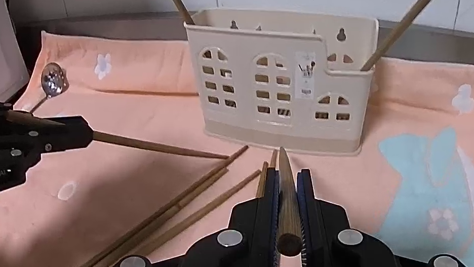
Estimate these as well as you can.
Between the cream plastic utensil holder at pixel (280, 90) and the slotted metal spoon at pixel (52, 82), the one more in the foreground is the cream plastic utensil holder.
